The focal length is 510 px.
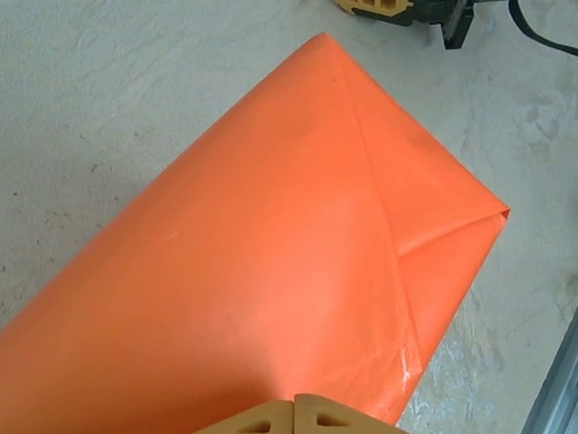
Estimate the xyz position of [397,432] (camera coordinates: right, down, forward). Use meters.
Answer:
(0.016, 0.032, 0.075)

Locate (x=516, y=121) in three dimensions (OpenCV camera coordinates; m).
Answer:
(0.173, -0.072, 0.388)

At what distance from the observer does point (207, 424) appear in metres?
0.09

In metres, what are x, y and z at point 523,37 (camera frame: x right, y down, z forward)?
(0.192, -0.146, 0.416)

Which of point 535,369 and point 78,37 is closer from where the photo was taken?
point 78,37

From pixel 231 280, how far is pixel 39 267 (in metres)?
0.16

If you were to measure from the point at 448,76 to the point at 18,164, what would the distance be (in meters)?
0.28

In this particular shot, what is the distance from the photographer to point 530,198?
1.241ft

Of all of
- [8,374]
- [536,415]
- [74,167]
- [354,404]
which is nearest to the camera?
[8,374]

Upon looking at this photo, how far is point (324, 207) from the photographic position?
103 mm

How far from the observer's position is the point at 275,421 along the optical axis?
8.0 centimetres

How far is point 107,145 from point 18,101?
0.04m

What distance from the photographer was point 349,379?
0.326 feet

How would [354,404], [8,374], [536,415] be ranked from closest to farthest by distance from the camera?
[8,374] < [354,404] < [536,415]

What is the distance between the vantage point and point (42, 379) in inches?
3.02

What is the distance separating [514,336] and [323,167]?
0.961 ft

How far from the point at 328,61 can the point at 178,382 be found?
0.246ft

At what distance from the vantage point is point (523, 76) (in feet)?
1.33

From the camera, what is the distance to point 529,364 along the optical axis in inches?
13.45

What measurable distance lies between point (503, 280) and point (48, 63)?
0.998ft

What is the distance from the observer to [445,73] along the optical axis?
0.36 m

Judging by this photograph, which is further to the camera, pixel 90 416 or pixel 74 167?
pixel 74 167
